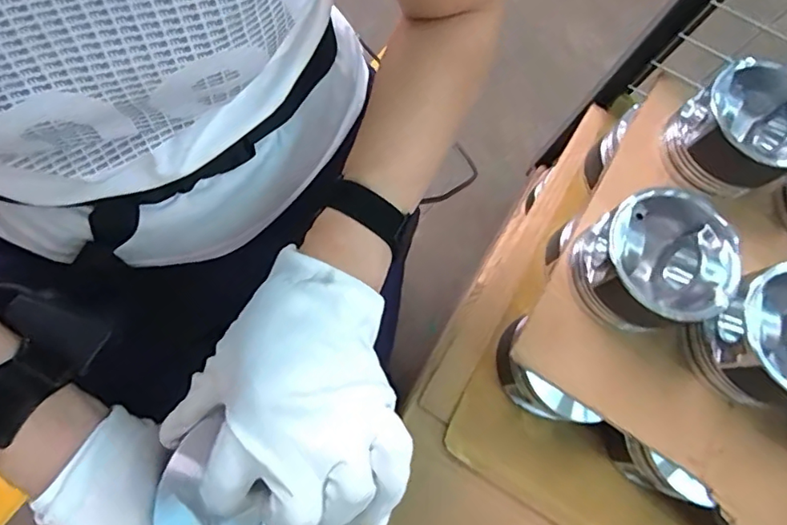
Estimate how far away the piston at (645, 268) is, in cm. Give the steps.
Edge pixels: (569, 259), (740, 259)
Physical span ≈ 15.9 cm
Span in pixels = 740 − 569 = 171 px
Focal length ≈ 530 px
Distance = focal length × physical span / span in pixels = 530 × 15.9 / 171 = 49.3 cm
